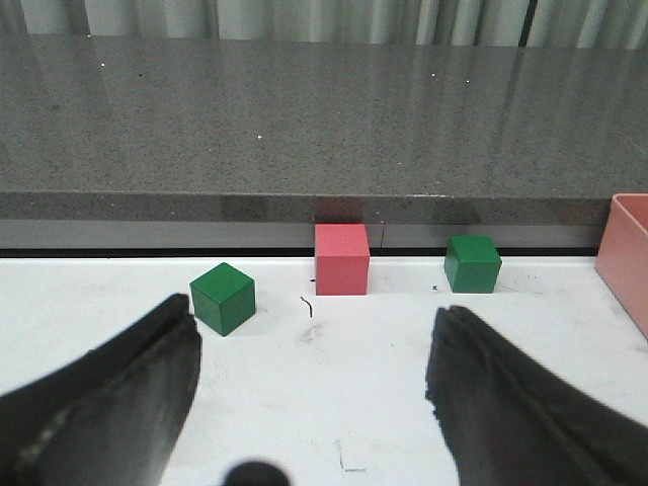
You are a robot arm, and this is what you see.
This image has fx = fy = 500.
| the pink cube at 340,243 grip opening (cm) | 5.8 |
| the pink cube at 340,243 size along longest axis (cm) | 8.1 |
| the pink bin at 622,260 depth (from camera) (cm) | 56.5 |
